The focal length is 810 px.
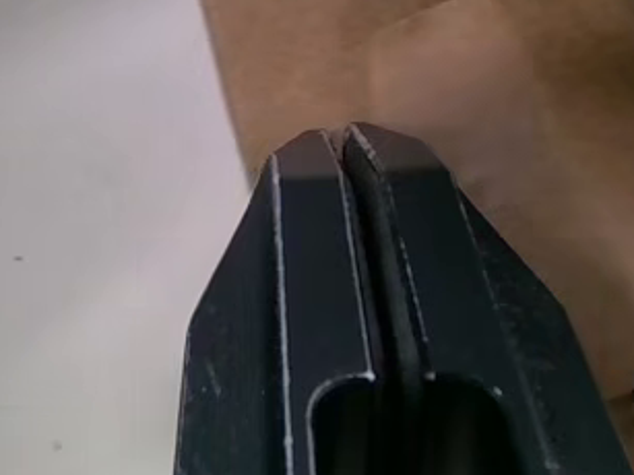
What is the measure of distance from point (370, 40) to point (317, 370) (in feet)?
0.20

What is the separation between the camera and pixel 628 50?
0.336ft

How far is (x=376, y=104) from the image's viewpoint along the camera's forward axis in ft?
0.35

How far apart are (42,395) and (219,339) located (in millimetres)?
107

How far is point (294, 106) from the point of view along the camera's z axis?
0.11 meters

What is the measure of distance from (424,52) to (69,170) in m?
0.10

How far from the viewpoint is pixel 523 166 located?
9.7 centimetres

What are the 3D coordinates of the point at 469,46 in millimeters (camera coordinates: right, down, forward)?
(20, -25, 106)

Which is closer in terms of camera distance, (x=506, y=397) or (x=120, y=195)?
(x=506, y=397)

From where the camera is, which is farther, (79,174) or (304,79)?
(79,174)

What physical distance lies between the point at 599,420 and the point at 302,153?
0.122 feet

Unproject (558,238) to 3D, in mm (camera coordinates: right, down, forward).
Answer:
(27, 0, 93)

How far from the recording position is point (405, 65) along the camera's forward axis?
0.11 m

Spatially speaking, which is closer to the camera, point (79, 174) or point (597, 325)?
point (597, 325)

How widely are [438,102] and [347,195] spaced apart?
33 millimetres

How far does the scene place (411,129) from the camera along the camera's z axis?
10.4 centimetres

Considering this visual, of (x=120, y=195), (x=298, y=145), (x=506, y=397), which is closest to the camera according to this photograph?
(x=506, y=397)

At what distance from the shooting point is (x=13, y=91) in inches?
7.63

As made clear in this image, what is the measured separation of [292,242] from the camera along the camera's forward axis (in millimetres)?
71

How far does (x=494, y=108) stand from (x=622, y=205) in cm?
1.9

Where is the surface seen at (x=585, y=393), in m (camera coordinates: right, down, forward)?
(0.020, 0.011, 0.064)

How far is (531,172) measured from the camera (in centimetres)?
9.6

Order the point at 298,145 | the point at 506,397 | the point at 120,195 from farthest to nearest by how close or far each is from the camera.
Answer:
the point at 120,195
the point at 298,145
the point at 506,397
